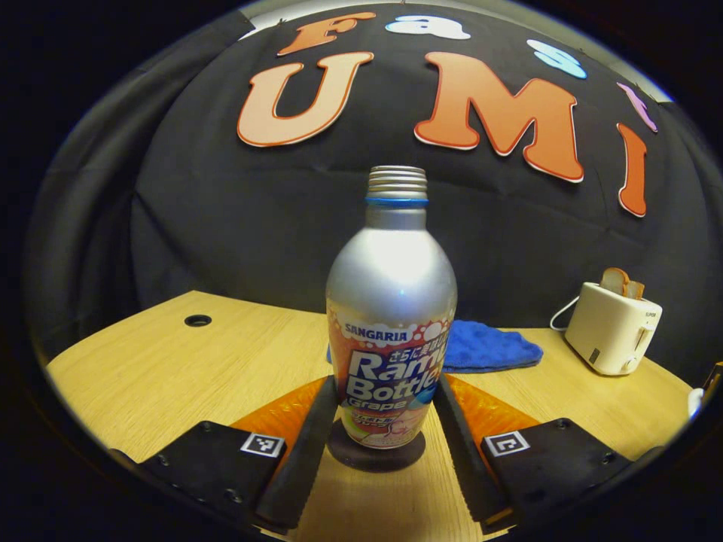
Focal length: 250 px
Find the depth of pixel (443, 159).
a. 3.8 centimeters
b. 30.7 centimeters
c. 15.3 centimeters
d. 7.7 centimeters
b
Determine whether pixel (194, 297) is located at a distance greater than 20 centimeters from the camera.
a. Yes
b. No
a
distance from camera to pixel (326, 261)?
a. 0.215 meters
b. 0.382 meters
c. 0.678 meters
b
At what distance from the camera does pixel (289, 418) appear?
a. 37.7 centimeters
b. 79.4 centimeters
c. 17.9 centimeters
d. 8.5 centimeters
d
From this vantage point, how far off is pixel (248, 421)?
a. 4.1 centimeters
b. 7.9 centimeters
b
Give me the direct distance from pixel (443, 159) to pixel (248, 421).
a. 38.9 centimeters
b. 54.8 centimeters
a
